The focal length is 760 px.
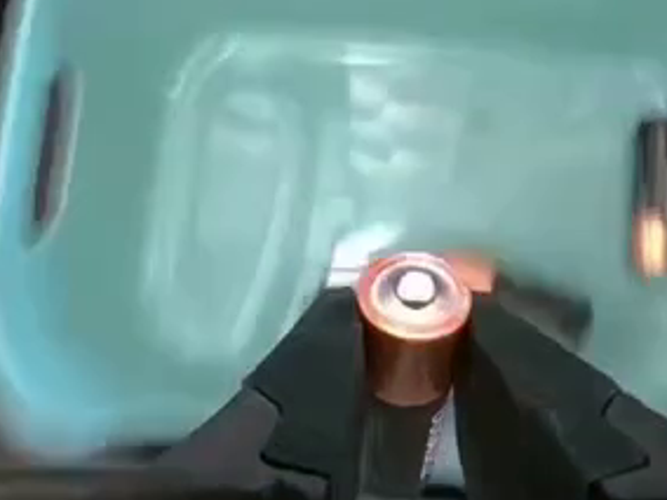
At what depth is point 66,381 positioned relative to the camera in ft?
0.622

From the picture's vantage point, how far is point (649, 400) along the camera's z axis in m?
0.243

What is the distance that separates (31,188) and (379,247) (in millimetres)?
111

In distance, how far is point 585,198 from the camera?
0.247m

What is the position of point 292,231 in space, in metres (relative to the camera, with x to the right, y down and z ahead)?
(-0.014, -0.007, 0.256)

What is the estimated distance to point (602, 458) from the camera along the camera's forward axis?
0.063 meters

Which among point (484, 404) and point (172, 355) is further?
point (172, 355)

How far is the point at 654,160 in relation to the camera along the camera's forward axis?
247 mm

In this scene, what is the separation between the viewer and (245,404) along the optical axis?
0.072m

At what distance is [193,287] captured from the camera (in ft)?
0.852

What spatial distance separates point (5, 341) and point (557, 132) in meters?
0.176

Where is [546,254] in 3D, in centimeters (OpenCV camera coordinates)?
(6.9, 0.1, 24.9)

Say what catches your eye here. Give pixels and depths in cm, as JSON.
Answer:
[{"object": "teal bin", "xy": [167, 50], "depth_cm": 23.5}, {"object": "copper-ended battery", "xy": [409, 308], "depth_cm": 9.3}]

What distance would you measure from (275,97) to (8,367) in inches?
4.91

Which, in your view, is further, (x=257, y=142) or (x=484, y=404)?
(x=257, y=142)

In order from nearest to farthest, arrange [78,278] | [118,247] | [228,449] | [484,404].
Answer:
[228,449] → [484,404] → [78,278] → [118,247]

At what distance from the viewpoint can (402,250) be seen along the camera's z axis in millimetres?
252

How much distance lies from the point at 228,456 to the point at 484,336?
37 millimetres
